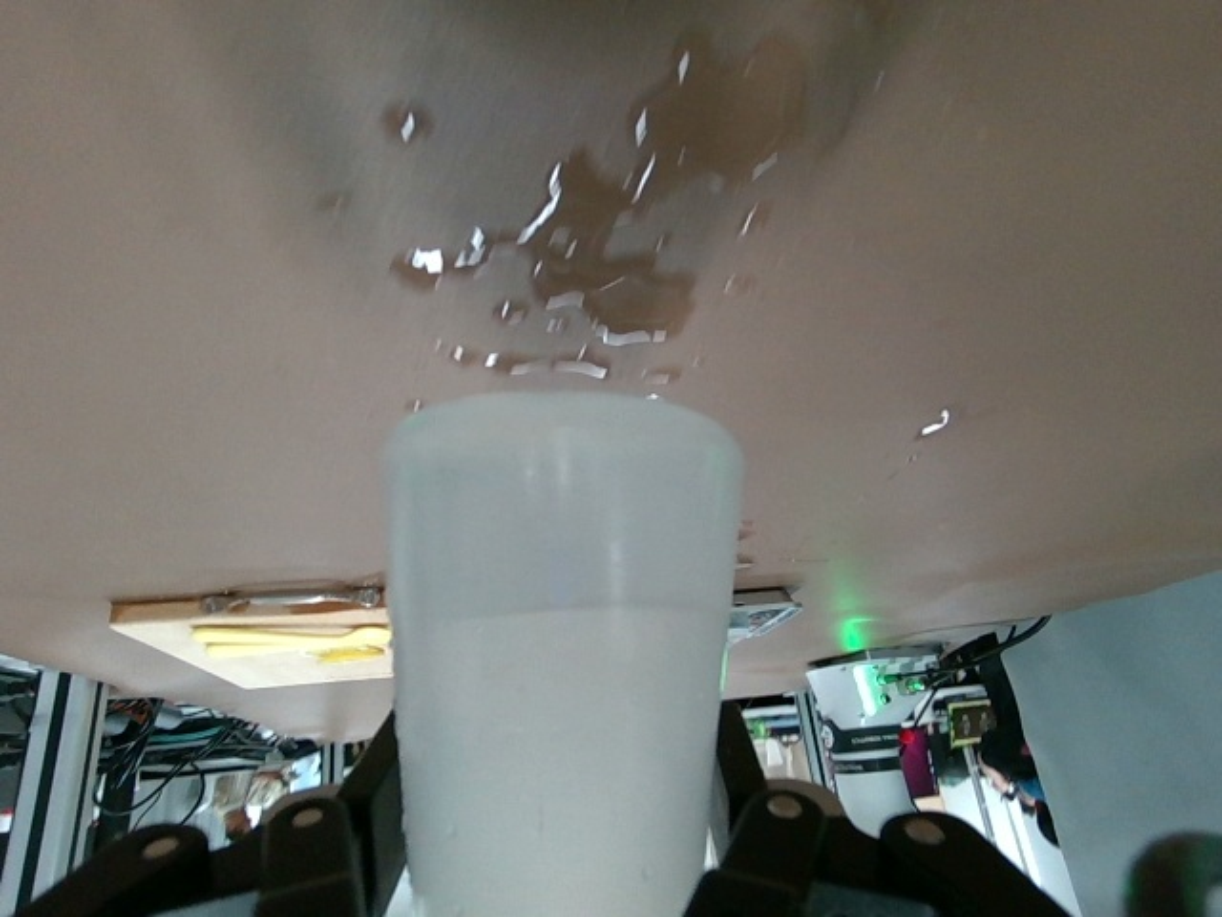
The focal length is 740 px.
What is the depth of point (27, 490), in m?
0.327
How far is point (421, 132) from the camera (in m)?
0.174
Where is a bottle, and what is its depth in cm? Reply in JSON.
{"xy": [564, 612], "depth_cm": 11.7}
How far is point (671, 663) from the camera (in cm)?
12.3
